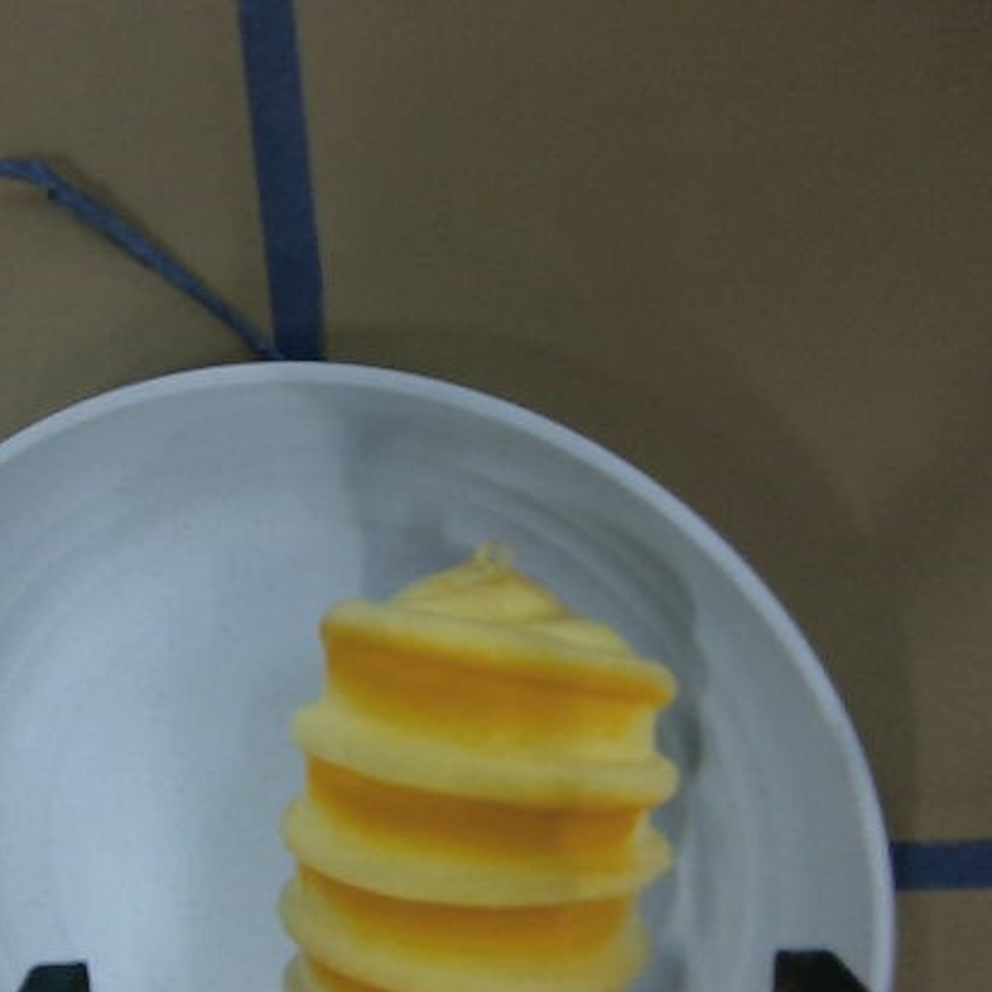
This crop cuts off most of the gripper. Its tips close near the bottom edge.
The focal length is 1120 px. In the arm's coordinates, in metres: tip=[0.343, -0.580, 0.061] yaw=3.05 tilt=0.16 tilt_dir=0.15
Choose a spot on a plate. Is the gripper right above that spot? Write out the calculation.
Plate: pixel (44, 764)
Going straight down, the gripper lands at: (428, 967)
Gap right in the picture ~ -0.081 m
Gap up in the picture ~ 0.013 m
Picture right, in the arm's axes = (cos(yaw), sin(yaw)) = (cos(3.05), sin(3.05)) = (-0.996, 0.091)
Picture up, in the arm's axes = (-sin(yaw), cos(yaw)) = (-0.091, -0.996)
Move = gap right * picture right + gap up * picture up = -0.081 * (-0.996, 0.091) + 0.013 * (-0.091, -0.996) = (0.079, -0.020) m
Target = tip + move = (0.343, -0.580) + (0.079, -0.020) = (0.422, -0.600) m
Length of the move = sqrt(0.079**2 + (-0.020)**2) = 0.081 m
Lined up (within 0.02 m)? 0.081 >= 0.02, so no
